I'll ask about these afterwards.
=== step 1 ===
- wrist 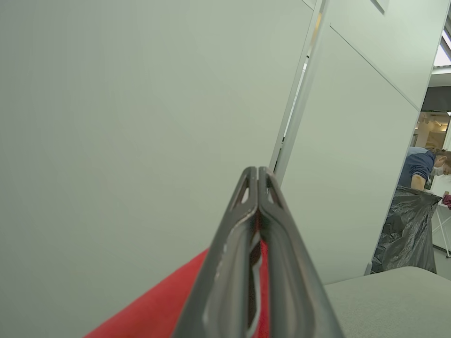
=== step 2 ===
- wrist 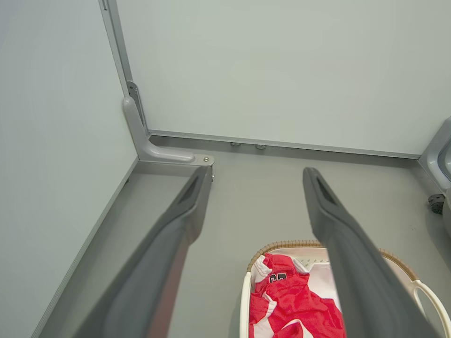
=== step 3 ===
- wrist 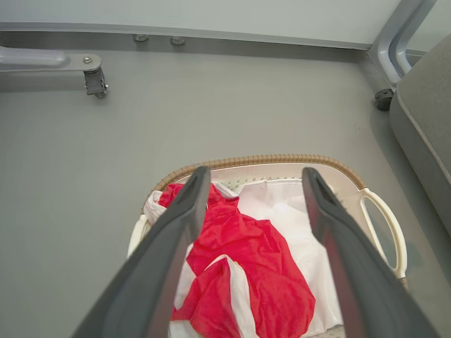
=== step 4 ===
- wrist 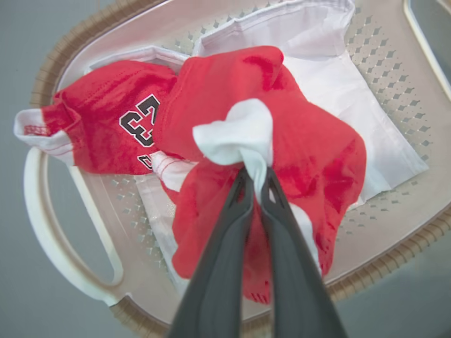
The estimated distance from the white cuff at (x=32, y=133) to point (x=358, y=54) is 0.284 m.
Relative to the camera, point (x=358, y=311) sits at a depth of 0.297 m.
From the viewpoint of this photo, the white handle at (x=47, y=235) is 0.123 m away.
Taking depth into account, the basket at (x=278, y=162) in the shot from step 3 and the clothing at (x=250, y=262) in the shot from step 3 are 0.142 m apart.
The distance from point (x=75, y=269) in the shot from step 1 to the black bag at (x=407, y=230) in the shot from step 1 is 1.922 m.
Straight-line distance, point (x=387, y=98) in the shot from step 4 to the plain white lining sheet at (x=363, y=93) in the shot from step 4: 0.025 m.
